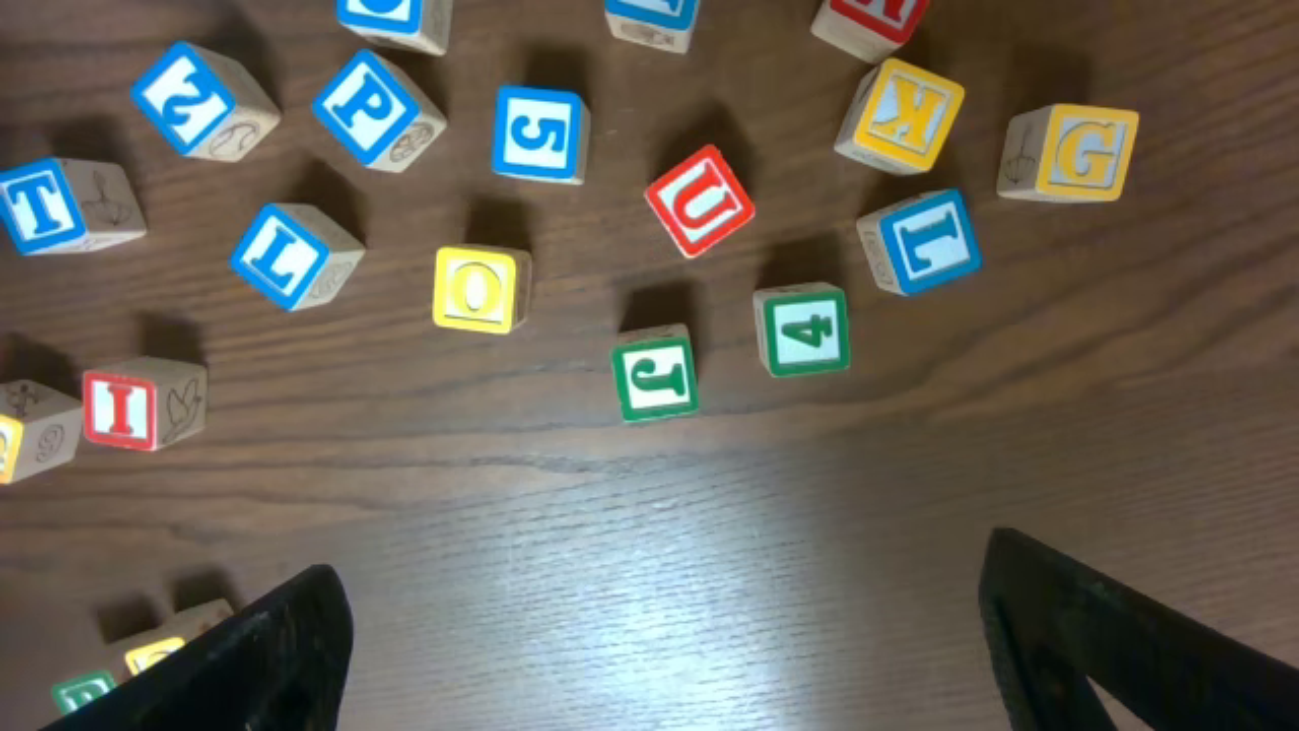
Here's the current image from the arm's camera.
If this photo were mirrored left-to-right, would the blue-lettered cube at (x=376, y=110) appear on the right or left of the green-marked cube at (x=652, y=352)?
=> right
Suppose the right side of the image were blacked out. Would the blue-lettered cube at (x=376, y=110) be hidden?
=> no
